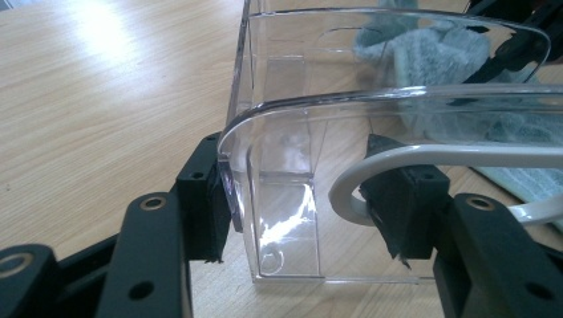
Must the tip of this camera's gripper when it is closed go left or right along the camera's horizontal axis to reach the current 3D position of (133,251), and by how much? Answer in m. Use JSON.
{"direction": "left", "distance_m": 0.036}

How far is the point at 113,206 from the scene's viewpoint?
0.203 metres

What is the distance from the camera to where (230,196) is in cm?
9.4

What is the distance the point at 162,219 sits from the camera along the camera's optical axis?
0.228 ft

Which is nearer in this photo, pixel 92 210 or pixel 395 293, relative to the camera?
pixel 395 293

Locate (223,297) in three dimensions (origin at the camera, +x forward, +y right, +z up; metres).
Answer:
(0.169, -0.034, -0.082)

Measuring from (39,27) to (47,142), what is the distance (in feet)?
0.661

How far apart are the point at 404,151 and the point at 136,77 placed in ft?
0.939

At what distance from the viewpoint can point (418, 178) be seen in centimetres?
8.0

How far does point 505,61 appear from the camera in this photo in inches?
8.07

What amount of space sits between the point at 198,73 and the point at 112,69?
0.090 metres

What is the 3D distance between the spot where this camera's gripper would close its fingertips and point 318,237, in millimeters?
105

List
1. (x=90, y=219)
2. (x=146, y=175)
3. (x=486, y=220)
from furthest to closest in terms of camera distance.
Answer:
(x=146, y=175)
(x=90, y=219)
(x=486, y=220)

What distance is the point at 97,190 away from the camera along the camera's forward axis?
210 millimetres

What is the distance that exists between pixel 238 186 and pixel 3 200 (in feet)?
0.703

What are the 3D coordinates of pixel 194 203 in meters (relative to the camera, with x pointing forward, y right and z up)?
(0.080, -0.024, -0.012)

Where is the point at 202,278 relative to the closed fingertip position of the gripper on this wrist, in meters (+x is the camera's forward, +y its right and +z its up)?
(0.067, -0.053, -0.078)

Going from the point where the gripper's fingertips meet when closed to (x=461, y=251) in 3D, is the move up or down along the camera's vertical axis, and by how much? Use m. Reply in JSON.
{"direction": "down", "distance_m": 0.026}

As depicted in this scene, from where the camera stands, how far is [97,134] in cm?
24.2

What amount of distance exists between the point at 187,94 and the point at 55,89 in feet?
0.420

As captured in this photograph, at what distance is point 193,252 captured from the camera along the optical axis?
8.5 centimetres

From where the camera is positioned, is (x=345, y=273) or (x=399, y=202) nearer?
(x=399, y=202)

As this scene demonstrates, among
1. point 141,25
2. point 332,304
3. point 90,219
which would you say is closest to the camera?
point 332,304

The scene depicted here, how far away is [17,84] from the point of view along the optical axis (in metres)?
0.278

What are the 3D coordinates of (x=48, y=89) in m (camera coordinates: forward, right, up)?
(0.274, -0.224, 0.067)

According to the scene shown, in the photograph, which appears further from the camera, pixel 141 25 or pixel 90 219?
pixel 141 25

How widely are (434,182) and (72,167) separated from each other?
0.815 feet
